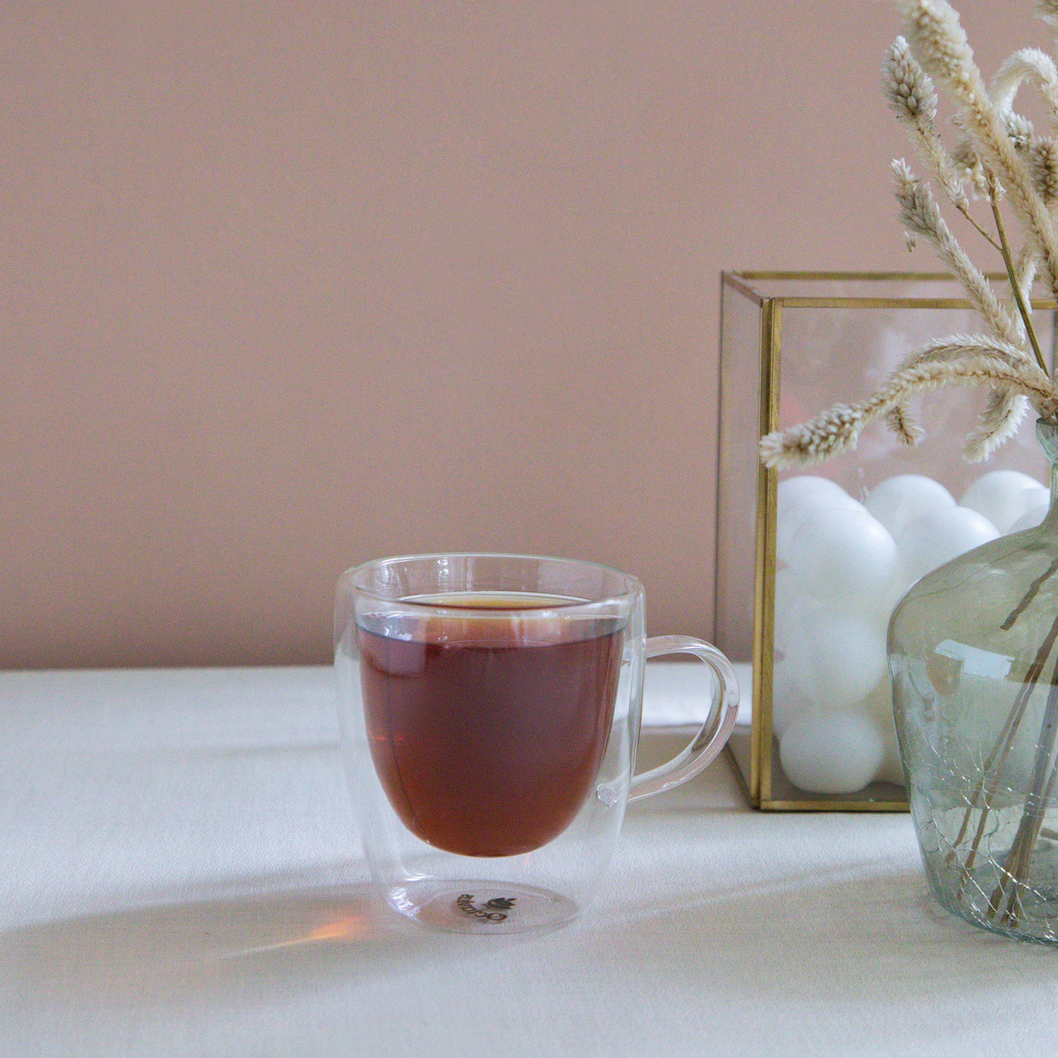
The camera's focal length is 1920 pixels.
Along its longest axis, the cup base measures 5.2 cm.
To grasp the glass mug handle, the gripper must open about 3.1 cm.
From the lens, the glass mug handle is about 54.9 cm away.
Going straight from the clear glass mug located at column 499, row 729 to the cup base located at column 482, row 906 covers 5.3 cm.
